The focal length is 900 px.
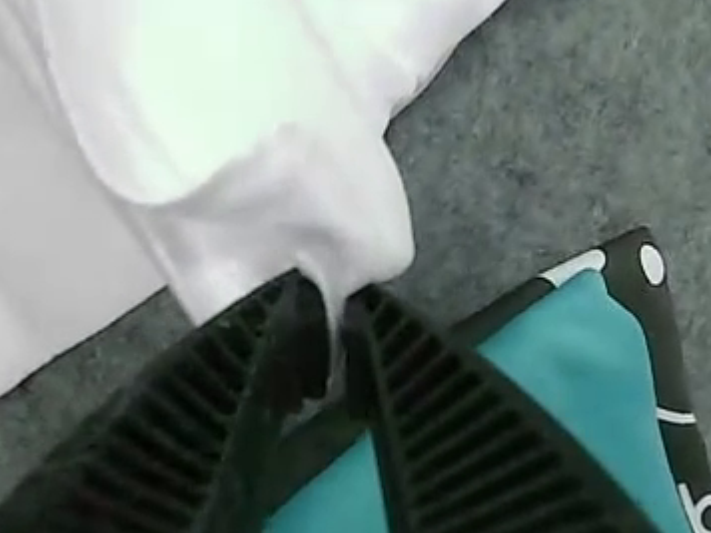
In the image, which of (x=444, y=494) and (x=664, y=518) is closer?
(x=444, y=494)

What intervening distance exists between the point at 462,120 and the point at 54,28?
0.11 metres

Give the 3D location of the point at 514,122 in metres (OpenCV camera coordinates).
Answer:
(0.043, -0.039, 0.241)

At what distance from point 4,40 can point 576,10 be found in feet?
0.51

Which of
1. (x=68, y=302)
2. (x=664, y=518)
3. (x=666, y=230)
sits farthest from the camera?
(x=666, y=230)

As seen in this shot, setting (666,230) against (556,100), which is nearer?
(556,100)

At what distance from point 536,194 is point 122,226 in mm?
115

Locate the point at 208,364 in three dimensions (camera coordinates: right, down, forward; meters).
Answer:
(-0.018, 0.012, 0.113)

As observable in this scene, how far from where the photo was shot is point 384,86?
202 mm

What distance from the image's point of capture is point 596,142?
257mm

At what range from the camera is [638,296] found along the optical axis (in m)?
0.26

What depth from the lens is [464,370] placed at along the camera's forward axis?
110 millimetres

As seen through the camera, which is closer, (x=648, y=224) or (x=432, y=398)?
(x=432, y=398)

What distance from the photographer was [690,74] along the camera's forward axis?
27.6 cm

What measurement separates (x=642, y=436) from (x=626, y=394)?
13 millimetres

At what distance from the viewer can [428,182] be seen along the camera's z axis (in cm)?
22.8

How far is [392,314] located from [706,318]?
201 millimetres

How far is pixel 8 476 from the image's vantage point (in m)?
0.18

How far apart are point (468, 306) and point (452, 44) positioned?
0.07m

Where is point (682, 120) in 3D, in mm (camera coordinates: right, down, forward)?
(100, -45, 276)

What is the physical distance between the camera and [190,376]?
11.1cm

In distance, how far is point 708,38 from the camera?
11.02 inches

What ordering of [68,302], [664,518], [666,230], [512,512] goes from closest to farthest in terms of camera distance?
[512,512] → [68,302] → [664,518] → [666,230]
